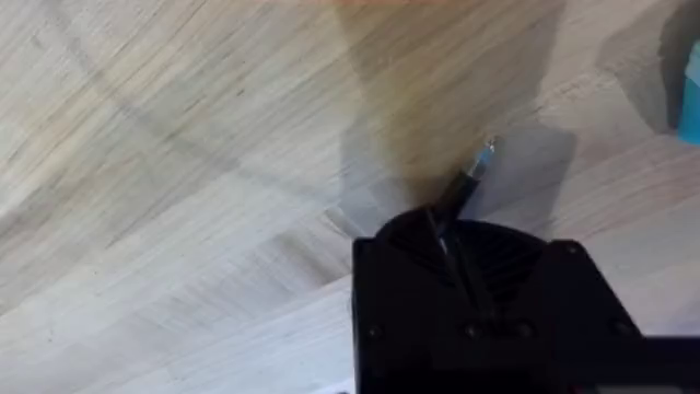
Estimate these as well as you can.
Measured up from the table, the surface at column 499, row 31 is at 0 centimetres.
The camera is 17 centimetres above the table.
